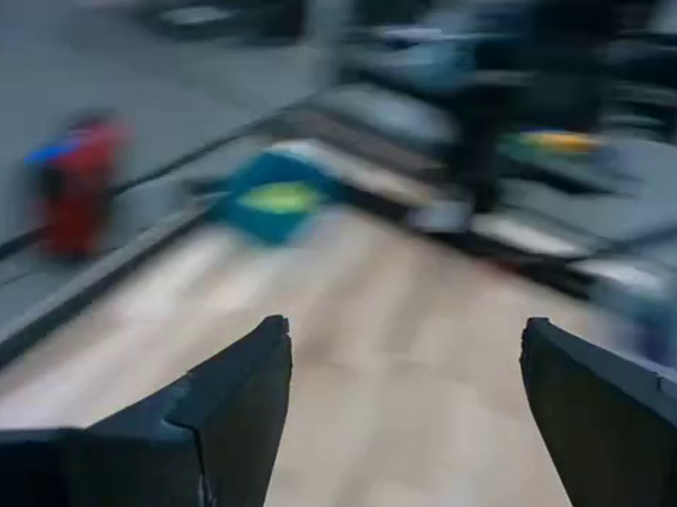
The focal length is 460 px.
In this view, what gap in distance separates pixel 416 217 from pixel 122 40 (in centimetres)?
354.7

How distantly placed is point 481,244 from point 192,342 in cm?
48.0

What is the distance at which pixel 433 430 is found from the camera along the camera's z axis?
471 millimetres

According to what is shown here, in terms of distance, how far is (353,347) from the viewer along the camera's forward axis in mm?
539

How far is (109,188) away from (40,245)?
0.319 meters

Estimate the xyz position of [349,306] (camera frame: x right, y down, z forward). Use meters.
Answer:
(0.015, 0.068, 0.591)

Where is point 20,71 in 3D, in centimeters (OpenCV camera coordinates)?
(-184.4, -106.2, 275.9)

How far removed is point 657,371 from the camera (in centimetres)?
59.6

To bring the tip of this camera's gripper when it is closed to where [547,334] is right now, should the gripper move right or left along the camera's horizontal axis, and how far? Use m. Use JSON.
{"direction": "right", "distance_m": 0.026}

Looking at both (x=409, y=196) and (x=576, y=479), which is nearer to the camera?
(x=576, y=479)

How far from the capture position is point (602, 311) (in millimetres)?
687

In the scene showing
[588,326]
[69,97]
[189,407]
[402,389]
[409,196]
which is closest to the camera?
[189,407]

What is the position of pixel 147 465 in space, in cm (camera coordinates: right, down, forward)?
(-2.0, 2.2, 4.9)

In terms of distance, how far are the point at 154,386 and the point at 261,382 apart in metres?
0.420

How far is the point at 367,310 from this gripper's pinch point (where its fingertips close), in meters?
0.488

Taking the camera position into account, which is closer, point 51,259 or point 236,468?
point 236,468

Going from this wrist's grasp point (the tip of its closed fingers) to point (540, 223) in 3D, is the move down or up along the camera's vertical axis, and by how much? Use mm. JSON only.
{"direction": "up", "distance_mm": 72}

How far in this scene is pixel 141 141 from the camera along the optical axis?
2408 millimetres

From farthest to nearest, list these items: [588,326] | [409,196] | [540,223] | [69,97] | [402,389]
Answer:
1. [69,97]
2. [409,196]
3. [540,223]
4. [588,326]
5. [402,389]

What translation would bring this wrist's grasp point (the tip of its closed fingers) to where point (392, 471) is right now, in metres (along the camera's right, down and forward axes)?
(0.035, 0.188, 0.320)

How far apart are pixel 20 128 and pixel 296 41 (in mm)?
2481

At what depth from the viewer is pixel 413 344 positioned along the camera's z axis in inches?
22.07

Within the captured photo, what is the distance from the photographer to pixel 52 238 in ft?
5.703

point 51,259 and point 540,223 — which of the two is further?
point 51,259

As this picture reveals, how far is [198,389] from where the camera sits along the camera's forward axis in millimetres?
71

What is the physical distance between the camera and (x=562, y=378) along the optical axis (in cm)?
8.3

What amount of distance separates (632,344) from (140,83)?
3.081 m
